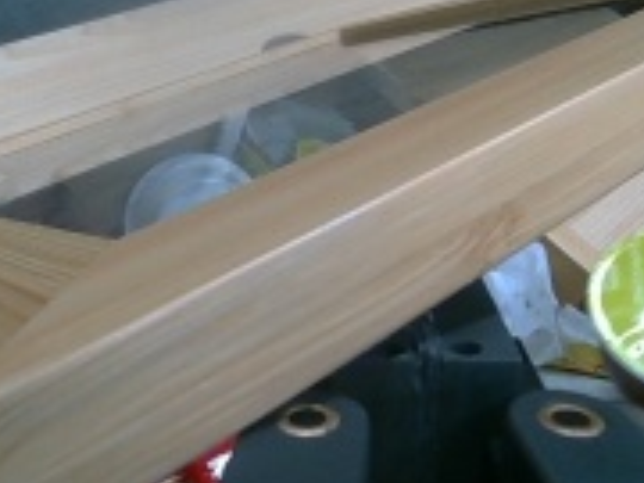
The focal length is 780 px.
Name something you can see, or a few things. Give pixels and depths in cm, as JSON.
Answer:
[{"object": "raised box lid", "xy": [363, 220], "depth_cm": 7.7}]

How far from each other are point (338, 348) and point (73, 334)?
2.6 cm

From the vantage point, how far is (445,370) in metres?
0.083

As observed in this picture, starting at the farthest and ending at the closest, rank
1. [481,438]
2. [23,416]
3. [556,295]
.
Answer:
1. [556,295]
2. [481,438]
3. [23,416]

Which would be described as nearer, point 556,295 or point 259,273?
point 259,273

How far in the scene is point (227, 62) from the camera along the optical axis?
442mm

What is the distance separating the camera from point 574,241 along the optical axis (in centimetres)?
29.3

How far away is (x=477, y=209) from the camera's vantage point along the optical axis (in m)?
0.085

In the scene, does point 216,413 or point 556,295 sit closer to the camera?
point 216,413

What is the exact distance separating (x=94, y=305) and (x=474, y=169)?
42mm

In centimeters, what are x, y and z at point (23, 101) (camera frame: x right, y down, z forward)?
(-15.2, -7.1, 39.3)

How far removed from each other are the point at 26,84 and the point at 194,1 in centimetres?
12.5

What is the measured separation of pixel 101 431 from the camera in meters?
0.065

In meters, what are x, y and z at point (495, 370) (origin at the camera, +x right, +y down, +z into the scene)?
(0.018, 0.014, 0.083)

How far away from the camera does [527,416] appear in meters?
0.075

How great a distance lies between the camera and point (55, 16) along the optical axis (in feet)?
4.961

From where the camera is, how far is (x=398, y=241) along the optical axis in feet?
0.262
